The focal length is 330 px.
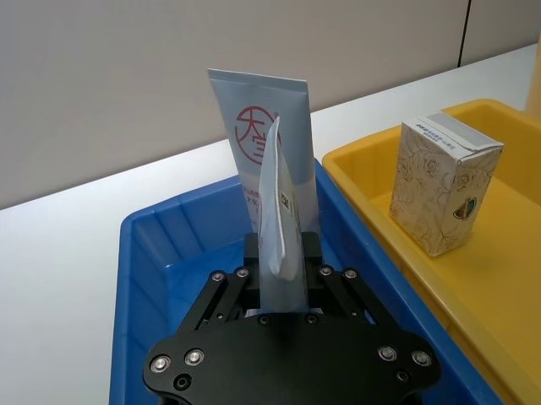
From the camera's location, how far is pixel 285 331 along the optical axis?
11.3 centimetres

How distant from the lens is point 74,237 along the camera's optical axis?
1.277ft

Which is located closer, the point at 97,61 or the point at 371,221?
the point at 371,221

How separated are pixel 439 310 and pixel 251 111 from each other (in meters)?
0.16

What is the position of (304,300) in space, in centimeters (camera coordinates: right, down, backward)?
(1.5, 4.2, -14.4)

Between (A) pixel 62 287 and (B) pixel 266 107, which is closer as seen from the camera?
(B) pixel 266 107

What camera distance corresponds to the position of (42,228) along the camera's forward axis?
16.15 inches

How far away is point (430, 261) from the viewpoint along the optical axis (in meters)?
0.28

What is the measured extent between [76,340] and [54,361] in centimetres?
2.1

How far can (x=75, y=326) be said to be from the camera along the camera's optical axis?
11.90 inches

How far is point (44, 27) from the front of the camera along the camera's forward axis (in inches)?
13.62

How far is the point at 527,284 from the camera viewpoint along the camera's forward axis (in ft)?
0.81

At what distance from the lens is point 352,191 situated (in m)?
0.26

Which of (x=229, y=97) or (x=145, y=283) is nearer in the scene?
(x=229, y=97)

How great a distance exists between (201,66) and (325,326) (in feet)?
1.27

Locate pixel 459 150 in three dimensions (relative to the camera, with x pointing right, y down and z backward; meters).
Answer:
(0.125, -0.035, -0.218)

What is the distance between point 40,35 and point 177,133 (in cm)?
18.2

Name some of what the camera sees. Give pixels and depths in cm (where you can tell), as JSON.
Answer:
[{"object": "blue tray", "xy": [161, 229], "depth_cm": 30.5}, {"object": "pouch", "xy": [275, 212]}]
